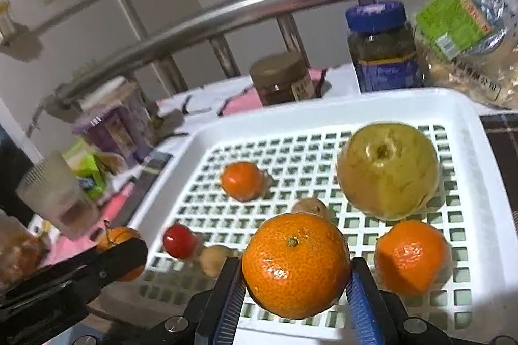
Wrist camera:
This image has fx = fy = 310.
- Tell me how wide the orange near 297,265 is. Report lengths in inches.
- 1.6 in
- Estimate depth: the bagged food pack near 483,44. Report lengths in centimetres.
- 25.5 cm
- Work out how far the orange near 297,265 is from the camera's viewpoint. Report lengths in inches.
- 4.0 in
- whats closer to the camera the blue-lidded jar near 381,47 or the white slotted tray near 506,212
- the white slotted tray
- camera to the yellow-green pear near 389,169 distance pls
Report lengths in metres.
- 0.177 m
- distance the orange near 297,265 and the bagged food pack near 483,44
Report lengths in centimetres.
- 30.2 cm
